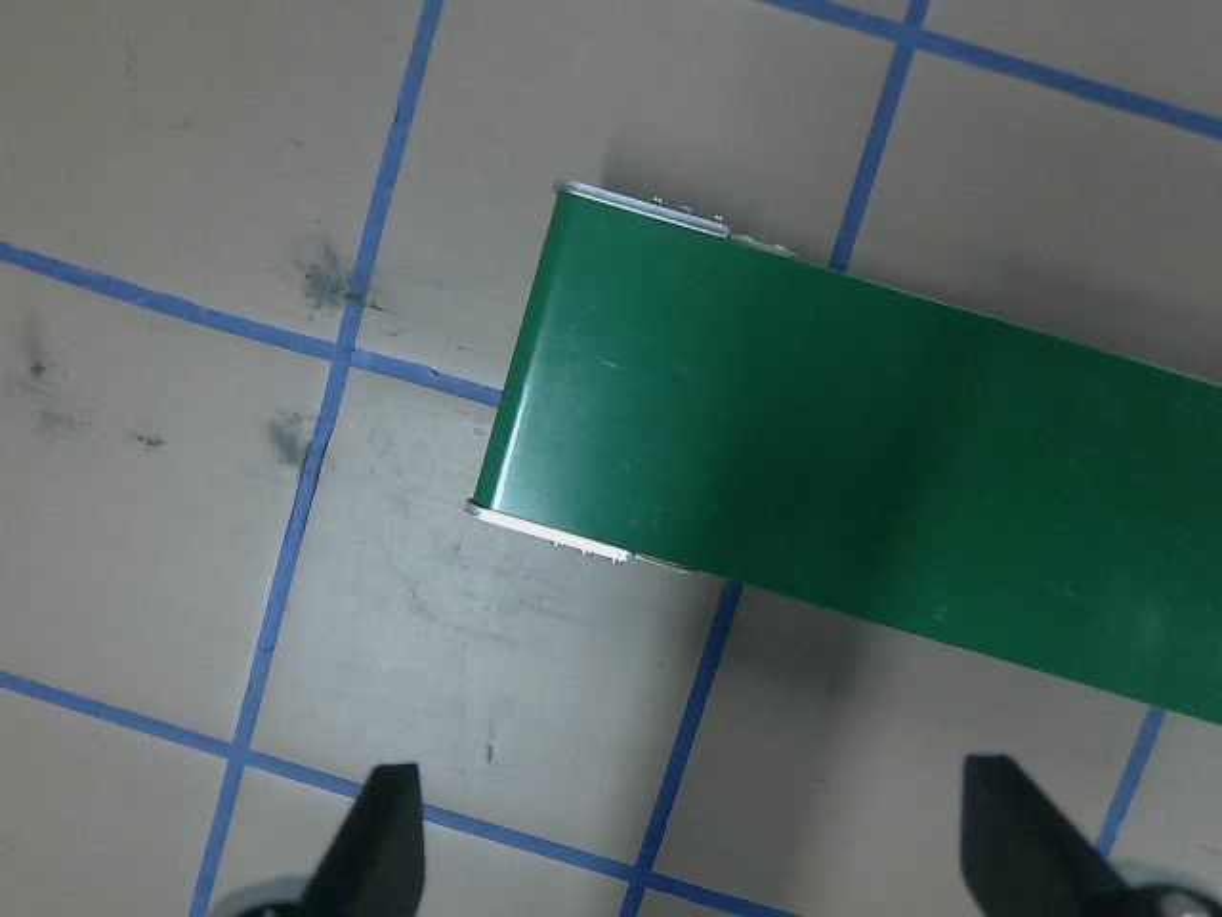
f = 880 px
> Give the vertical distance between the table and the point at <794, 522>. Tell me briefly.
It's 7.2cm up.
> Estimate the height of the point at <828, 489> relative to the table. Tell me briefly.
Its height is 7.2cm.
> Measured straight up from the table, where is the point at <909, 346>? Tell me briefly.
It's 7.1cm up.
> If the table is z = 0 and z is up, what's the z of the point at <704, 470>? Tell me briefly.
Its height is 7.2cm.
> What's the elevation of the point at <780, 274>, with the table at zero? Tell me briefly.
It's 7.1cm up.
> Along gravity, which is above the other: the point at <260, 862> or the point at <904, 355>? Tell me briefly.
It's the point at <904, 355>.
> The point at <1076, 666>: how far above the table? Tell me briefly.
It's 7.2cm up.
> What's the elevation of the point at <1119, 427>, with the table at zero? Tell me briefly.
It's 7.1cm up.
